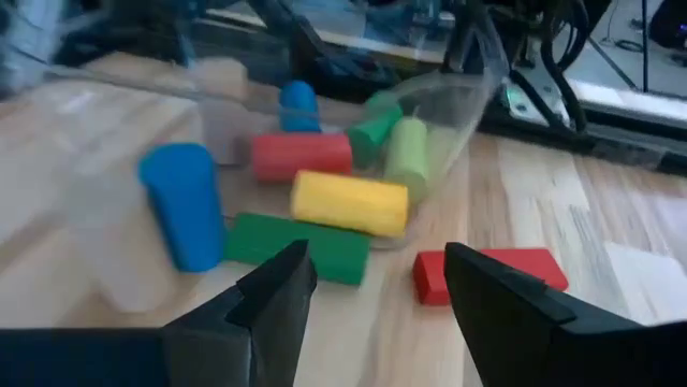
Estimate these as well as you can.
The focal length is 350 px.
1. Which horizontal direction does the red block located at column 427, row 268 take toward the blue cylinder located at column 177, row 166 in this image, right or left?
left
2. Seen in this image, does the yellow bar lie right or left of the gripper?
left
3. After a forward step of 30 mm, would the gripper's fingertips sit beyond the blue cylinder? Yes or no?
no
